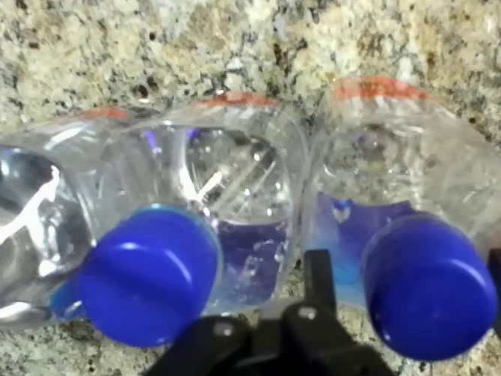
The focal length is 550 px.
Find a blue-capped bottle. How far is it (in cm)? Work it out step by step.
Location: (203, 166)
Opposite edges: (102, 201), (295, 240)
Size in pixels = sqrt((295 - 102)^2 + (240 - 201)^2) = 197 px
Physical size: about 6.3 cm
Distance = focal length * physical size / size in pixels = 550 * 6.3 / 197 = 17.6 cm
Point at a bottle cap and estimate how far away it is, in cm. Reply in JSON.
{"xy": [150, 265], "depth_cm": 12.7}
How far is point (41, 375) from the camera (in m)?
0.350
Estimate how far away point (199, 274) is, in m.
0.133
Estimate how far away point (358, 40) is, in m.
0.278
